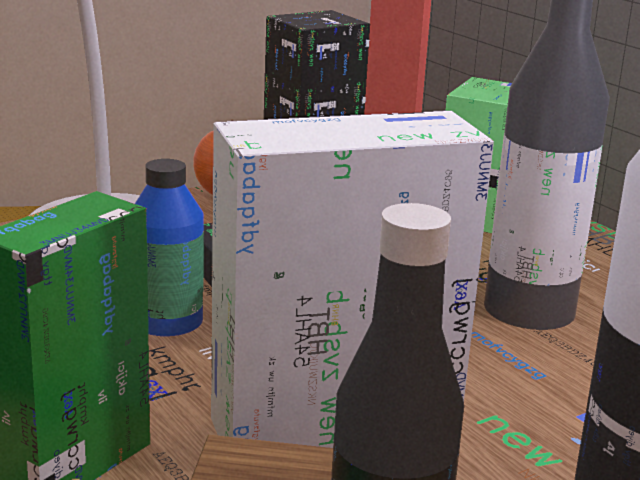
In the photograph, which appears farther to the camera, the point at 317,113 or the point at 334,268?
the point at 317,113

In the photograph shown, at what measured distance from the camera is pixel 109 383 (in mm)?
660

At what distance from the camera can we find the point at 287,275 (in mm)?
645

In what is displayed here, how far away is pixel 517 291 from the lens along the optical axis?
2.875 ft

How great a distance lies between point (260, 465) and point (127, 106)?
2.73m

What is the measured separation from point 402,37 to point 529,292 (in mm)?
1295

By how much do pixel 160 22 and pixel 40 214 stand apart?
2.63 m

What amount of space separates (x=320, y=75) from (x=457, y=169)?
38.3 cm

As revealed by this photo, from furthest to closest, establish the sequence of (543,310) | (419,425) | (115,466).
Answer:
(543,310) > (115,466) > (419,425)

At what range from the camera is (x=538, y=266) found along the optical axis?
0.86m

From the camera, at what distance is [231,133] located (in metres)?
0.64

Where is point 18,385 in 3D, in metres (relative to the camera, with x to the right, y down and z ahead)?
(-0.169, 0.081, 0.615)

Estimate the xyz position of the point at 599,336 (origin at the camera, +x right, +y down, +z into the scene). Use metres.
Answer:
(0.147, 0.051, 0.577)

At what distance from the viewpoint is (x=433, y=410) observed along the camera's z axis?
0.49 meters

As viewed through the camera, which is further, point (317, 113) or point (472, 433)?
point (317, 113)

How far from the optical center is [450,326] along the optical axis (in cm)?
69.5

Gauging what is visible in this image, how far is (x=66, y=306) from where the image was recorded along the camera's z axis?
2.006 ft
